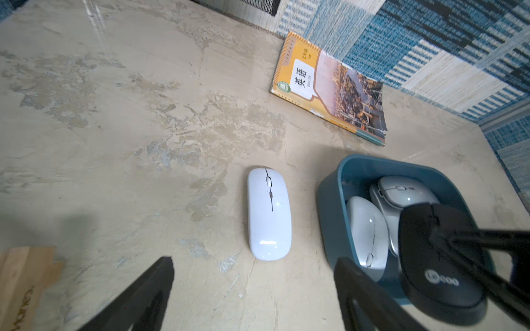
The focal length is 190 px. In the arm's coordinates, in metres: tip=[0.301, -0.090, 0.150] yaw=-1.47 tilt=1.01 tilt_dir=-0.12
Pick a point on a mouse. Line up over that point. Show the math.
Mouse: pixel (269, 208)
Spot straight below the gripper: (217, 268)
Error right in the picture: about 0.053 m
Error up in the picture: about 0.059 m
Picture right, in the arm's axes = (cos(yaw), sin(yaw)) = (cos(-1.47), sin(-1.47)) = (0.101, -0.995)
Picture up, in the arm's axes = (-sin(yaw), cos(yaw)) = (0.995, 0.101)
Move = error right * picture right + error up * picture up = 0.053 * (0.101, -0.995) + 0.059 * (0.995, 0.101) = (0.064, -0.047) m
New position = tip + move = (0.301, -0.090) + (0.064, -0.047) = (0.365, -0.137) m
Distance to move = sqrt(0.064^2 + (-0.047)^2) = 0.079 m
Lined up before the move (within 0.02 m)? 0.079 >= 0.02, so no
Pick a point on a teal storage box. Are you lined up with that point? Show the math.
Teal storage box: pixel (359, 170)
Spot straight below the gripper: (217, 268)
Error right in the picture: about 0.202 m
Error up in the picture: about 0.124 m
Picture right, in the arm's axes = (cos(yaw), sin(yaw)) = (cos(-1.47), sin(-1.47)) = (0.101, -0.995)
Picture up, in the arm's axes = (-sin(yaw), cos(yaw)) = (0.995, 0.101)
Move = error right * picture right + error up * picture up = 0.202 * (0.101, -0.995) + 0.124 * (0.995, 0.101) = (0.144, -0.188) m
New position = tip + move = (0.301, -0.090) + (0.144, -0.188) = (0.445, -0.278) m
Distance to move = sqrt(0.144^2 + (-0.188)^2) = 0.237 m
Lined up (within 0.02 m)? 0.237 >= 0.02, so no
